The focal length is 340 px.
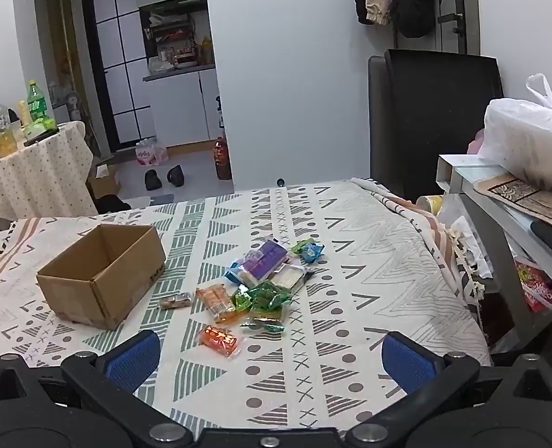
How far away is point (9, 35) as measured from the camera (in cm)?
134.5

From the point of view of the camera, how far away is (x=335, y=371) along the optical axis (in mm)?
395

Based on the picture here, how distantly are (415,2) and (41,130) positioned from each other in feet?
4.95

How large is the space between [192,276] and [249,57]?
1.35 metres

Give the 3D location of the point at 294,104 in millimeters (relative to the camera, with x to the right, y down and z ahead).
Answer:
(97, -622, 1726)

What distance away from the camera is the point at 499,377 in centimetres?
7.1

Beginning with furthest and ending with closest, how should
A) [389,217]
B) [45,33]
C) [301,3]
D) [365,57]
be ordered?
[45,33]
[365,57]
[301,3]
[389,217]

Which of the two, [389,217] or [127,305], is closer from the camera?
[127,305]

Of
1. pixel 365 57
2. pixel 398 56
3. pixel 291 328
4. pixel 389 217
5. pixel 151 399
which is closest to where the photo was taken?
pixel 151 399

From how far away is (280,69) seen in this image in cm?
163.3

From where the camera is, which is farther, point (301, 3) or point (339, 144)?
point (339, 144)

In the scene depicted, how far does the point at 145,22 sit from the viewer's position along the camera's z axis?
2835 millimetres

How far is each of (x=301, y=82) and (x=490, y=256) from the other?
4.789 ft

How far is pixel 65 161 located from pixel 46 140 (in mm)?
119

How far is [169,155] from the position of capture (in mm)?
3005

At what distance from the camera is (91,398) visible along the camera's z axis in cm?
6.1

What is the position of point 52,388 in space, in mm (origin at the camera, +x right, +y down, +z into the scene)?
(-59, 42, 69)

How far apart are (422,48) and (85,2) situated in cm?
333.5

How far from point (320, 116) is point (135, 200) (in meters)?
1.32

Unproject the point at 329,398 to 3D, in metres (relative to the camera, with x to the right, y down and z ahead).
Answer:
(0.062, 0.200, 0.357)

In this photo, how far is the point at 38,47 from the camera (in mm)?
1628

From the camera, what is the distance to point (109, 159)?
3235mm

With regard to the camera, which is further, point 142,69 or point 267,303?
point 142,69
